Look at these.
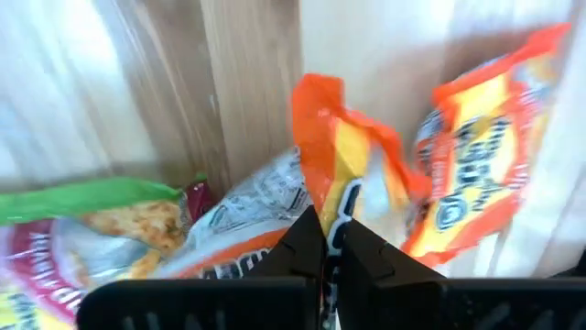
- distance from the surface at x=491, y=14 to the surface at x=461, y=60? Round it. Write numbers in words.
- Three centimetres
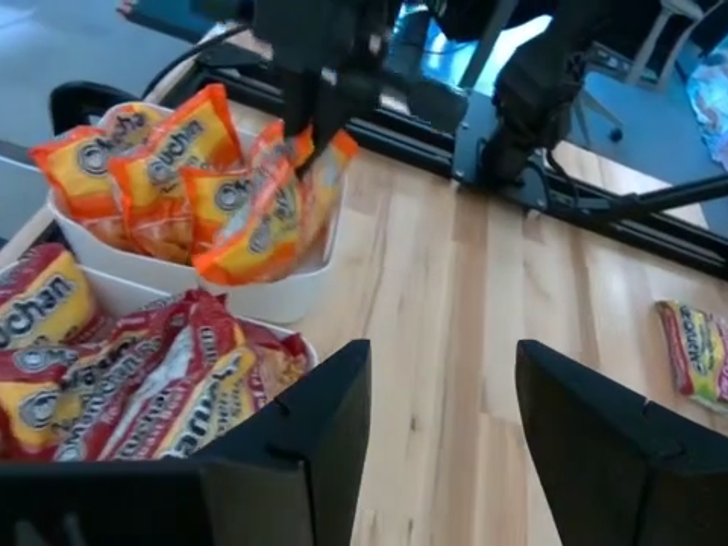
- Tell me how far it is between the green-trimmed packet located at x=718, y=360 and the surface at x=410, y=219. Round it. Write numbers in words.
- Thirty-six centimetres
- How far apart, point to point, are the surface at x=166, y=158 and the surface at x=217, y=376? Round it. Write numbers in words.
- Twenty centimetres
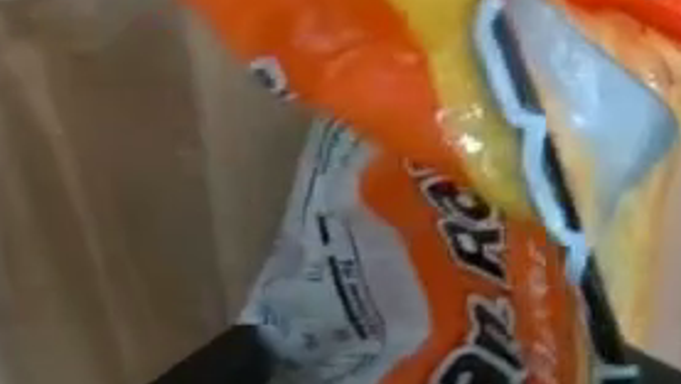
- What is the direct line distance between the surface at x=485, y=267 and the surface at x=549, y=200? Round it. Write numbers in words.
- One centimetre
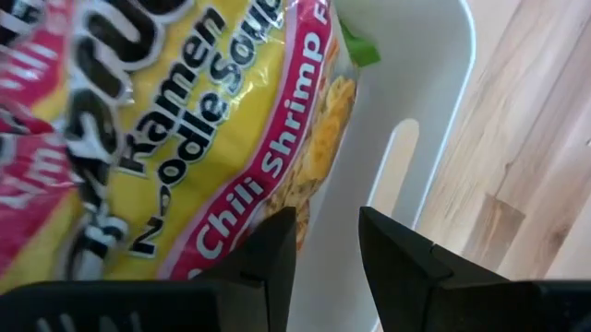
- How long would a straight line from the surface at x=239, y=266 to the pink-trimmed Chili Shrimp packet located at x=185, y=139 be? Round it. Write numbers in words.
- Three centimetres
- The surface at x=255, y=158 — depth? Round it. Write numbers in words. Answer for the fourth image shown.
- Eight centimetres
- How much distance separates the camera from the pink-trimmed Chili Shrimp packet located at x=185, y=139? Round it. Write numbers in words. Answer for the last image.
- Seven centimetres
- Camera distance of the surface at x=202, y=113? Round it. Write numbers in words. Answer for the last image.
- Seven centimetres
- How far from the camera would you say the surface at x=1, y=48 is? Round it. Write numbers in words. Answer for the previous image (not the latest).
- Eleven centimetres
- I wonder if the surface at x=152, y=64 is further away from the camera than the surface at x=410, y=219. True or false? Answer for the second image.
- True
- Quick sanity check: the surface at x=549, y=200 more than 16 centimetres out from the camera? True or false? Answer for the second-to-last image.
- False
